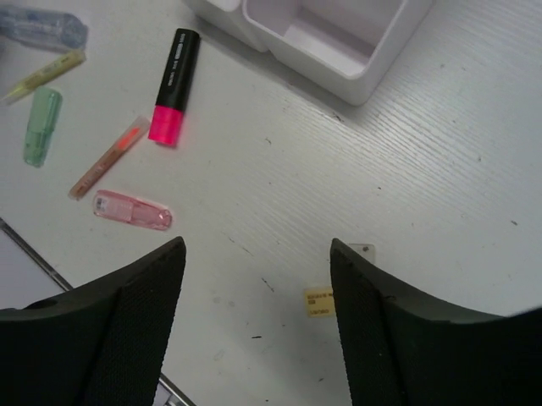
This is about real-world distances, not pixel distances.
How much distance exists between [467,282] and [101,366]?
25.7cm

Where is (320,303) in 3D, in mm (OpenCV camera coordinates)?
(40, 77, 269)

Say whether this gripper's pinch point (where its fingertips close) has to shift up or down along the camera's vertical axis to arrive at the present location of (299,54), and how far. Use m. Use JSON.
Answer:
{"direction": "up", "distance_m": 0.119}

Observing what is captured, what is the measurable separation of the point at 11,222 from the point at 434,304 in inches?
17.88

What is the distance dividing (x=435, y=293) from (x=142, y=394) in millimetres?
229

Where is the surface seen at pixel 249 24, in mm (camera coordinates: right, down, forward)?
(-16, -130, 234)

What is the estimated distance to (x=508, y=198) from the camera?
24.0 cm

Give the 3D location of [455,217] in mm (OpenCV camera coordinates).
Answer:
(140, 7, 250)

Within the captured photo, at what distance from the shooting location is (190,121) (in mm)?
311

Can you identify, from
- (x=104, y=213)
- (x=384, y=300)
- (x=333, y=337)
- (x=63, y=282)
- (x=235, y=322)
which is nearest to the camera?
(x=384, y=300)

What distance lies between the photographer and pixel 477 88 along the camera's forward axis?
243mm

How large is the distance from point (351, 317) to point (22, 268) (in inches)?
16.17

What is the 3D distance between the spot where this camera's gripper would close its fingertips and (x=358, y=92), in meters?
0.143

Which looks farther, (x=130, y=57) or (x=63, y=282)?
(x=63, y=282)

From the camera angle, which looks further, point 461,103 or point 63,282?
point 63,282

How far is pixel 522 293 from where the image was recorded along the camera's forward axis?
9.42 inches

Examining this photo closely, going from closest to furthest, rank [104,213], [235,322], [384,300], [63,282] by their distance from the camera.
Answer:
[384,300] → [235,322] → [104,213] → [63,282]

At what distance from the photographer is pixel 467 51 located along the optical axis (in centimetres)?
24.4

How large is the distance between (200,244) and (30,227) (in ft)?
0.704

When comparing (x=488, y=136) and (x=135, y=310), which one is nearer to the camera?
(x=135, y=310)

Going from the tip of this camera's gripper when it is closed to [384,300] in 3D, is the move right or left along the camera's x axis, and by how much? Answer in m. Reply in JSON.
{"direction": "right", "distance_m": 0.034}

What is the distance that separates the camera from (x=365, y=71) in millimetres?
196

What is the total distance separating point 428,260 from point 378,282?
188mm

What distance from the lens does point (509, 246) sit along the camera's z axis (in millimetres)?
241

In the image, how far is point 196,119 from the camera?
1.013 feet

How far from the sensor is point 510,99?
238 millimetres

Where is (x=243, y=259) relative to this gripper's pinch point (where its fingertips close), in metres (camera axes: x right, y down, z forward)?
(-0.019, 0.030, 0.151)
